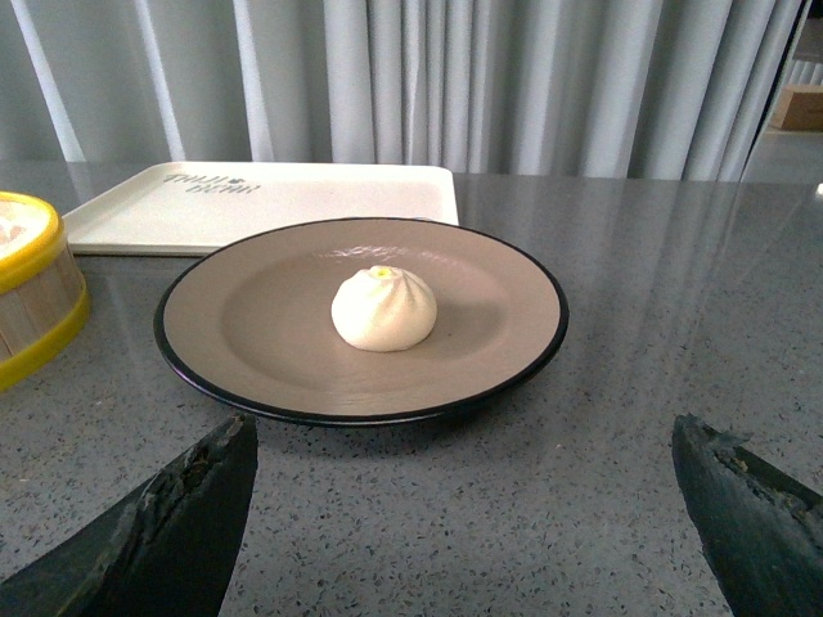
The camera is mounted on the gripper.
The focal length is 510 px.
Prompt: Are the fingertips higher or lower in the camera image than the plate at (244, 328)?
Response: In the camera image, the fingertips appear lower than the plate at (244, 328).

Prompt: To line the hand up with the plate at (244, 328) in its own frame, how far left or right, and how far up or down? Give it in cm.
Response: Move the gripper 10.4 centimetres left and 8.3 centimetres down.

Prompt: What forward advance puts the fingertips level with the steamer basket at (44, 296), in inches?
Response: Approximately 7.6 inches.

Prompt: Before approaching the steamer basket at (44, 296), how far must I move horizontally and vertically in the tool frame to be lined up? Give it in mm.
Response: You'd move 230 millimetres left and 74 millimetres down.

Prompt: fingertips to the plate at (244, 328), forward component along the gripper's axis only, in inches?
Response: 6.8 inches forward.

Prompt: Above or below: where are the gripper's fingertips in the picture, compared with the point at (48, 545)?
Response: In the picture, the gripper's fingertips are above the point at (48, 545).

